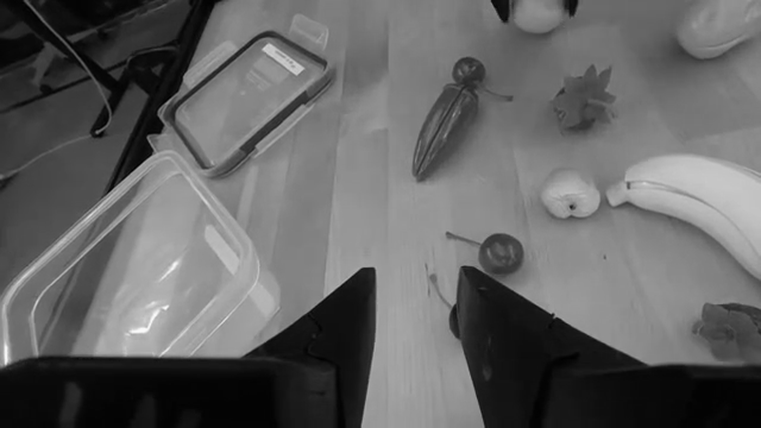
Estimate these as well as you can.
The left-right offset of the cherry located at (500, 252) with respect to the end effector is 0.06 metres to the right.
